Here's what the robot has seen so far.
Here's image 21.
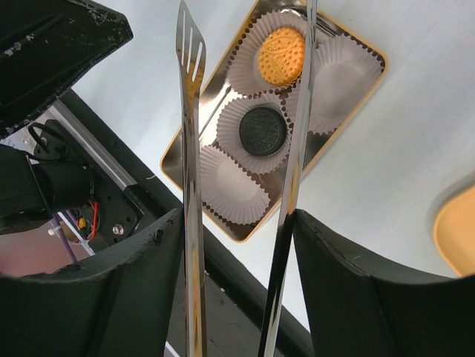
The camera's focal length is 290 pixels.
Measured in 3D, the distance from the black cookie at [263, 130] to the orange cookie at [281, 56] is 3 inches.
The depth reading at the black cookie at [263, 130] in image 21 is 11 inches.
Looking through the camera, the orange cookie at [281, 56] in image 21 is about 10 inches away.
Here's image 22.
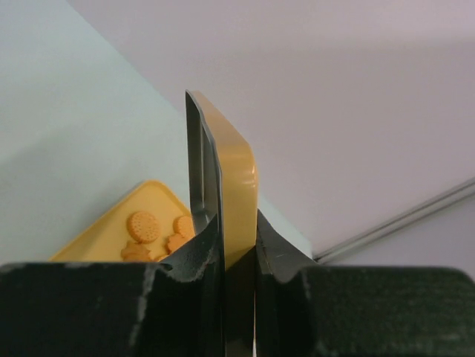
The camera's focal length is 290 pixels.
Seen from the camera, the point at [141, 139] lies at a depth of 20 inches.
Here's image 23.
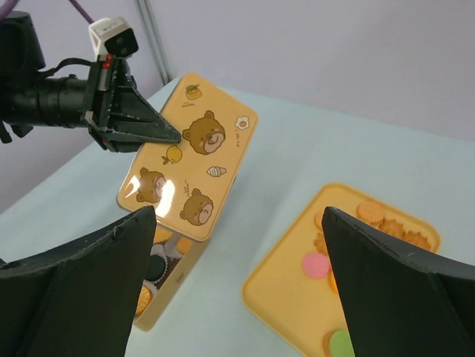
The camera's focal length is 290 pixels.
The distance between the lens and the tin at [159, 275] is 19 inches.
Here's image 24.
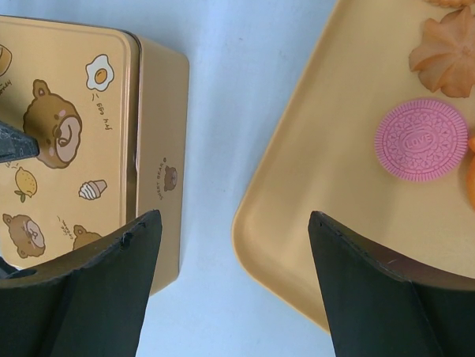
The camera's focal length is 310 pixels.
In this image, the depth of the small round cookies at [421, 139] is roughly 7 inches.
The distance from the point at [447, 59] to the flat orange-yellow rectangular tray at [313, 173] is 4 inches.
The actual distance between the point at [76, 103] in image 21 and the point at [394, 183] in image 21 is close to 16 inches.
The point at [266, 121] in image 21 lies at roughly 11 inches from the camera.
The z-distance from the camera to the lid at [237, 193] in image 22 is 3 inches.
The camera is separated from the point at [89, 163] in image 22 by 16 inches.
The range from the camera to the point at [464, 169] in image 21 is 9 inches.
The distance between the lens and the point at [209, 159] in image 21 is 12 inches.
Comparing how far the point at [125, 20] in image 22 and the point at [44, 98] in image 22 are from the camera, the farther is the point at [125, 20] in image 22.
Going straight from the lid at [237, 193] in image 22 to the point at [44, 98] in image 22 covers 17 inches.
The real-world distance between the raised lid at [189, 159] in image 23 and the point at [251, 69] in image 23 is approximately 22 inches.
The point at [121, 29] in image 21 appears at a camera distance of 6 inches.
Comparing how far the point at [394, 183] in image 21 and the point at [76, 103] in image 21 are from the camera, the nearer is the point at [394, 183] in image 21.
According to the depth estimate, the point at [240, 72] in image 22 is 24 inches from the camera.
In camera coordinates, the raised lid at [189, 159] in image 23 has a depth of 13 inches.
